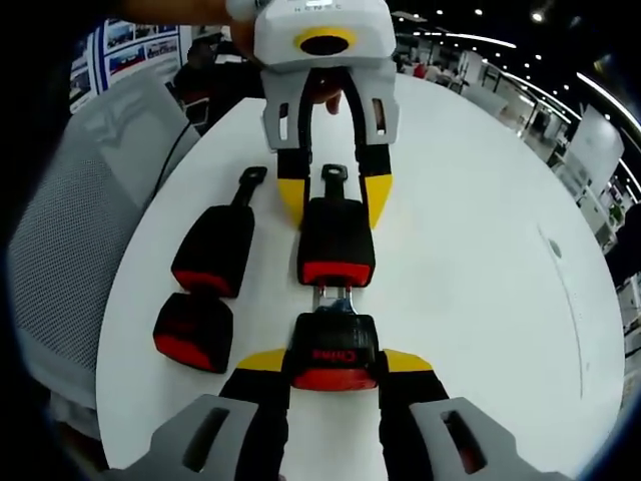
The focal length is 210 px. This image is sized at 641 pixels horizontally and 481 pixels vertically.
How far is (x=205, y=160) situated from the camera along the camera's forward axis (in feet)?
0.83

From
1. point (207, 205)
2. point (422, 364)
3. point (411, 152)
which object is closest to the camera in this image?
point (422, 364)

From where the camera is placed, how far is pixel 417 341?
138mm

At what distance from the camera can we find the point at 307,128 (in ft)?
0.47

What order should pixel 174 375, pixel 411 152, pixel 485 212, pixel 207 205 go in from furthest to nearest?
pixel 411 152 → pixel 485 212 → pixel 207 205 → pixel 174 375

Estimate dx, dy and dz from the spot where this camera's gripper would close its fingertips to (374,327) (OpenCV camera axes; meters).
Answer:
(0.024, -0.015, -0.007)

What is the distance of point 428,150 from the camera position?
307 mm

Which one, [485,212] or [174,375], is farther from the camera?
[485,212]

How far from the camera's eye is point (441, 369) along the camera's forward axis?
12.4 cm

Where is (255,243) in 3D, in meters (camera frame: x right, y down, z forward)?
(-0.062, -0.004, 0.178)

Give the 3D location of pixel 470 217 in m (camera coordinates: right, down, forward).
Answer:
(0.177, -0.037, 0.219)

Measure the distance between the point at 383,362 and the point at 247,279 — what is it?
117 millimetres

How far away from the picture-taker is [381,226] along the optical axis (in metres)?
0.20

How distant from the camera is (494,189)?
270 millimetres

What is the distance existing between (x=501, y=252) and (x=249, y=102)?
0.58 metres

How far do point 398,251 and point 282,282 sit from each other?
0.338ft

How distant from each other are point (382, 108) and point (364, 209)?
0.08 metres

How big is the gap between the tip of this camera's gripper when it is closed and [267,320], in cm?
5.0

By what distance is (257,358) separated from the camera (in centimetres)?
8.8

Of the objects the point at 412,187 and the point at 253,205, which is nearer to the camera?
the point at 253,205

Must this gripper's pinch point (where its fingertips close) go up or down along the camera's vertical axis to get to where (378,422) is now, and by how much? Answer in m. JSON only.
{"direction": "down", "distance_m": 0.055}

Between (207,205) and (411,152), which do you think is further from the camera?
(411,152)

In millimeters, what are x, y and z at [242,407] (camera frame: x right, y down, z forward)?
(-28, 53, 52)

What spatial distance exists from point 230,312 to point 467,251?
0.739 ft

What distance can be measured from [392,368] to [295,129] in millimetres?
157

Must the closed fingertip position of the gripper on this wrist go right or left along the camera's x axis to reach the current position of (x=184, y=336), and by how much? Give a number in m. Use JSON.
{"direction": "left", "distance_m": 0.088}

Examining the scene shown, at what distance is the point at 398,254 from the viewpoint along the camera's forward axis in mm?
181
